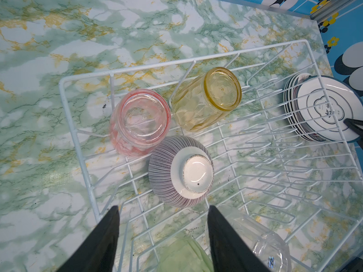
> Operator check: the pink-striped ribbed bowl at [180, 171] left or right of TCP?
Right, no doubt.
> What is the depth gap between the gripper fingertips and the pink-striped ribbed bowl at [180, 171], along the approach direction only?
Something like 10.0 cm.
